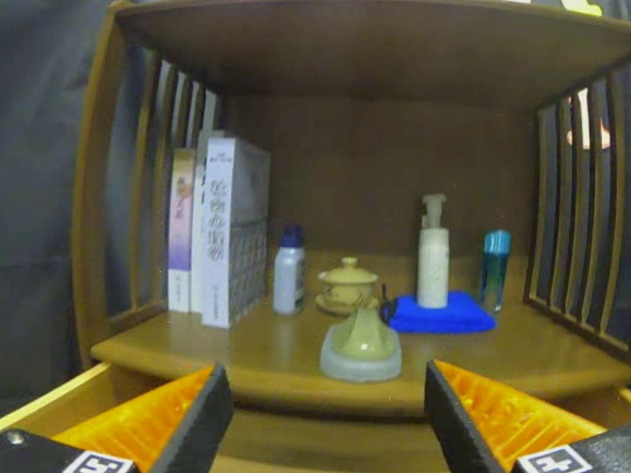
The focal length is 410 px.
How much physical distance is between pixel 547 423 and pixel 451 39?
39.8cm

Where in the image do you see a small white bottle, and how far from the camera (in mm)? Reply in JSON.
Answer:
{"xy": [290, 270], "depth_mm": 527}

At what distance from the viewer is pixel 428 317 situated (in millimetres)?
489

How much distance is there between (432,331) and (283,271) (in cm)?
20.5

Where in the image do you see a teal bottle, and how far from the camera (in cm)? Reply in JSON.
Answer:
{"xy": [495, 266], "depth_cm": 53.4}

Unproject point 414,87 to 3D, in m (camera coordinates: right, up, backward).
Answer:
(0.142, 0.242, -0.543)

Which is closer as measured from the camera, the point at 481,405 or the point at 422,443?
the point at 481,405

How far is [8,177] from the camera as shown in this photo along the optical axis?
731mm

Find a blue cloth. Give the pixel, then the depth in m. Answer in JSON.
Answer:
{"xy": [443, 314], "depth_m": 0.495}

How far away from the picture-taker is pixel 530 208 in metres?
0.61

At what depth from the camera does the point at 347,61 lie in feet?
1.47

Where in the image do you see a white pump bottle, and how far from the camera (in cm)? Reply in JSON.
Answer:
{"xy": [433, 254], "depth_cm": 55.3}

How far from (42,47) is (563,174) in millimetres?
1162

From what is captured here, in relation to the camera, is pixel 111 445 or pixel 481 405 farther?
pixel 481 405

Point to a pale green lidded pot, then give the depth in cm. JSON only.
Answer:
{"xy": [361, 344], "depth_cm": 36.3}

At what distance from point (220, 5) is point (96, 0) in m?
1.00

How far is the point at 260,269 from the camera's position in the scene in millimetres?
592

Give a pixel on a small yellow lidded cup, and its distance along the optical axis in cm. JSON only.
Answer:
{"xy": [346, 281], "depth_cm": 52.7}

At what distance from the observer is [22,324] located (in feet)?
2.53

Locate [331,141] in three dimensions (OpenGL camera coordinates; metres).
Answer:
(0.025, 0.172, -0.640)

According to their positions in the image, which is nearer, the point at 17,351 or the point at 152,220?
the point at 152,220

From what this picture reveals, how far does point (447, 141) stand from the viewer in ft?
2.03

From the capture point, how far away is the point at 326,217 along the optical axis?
65.0 centimetres
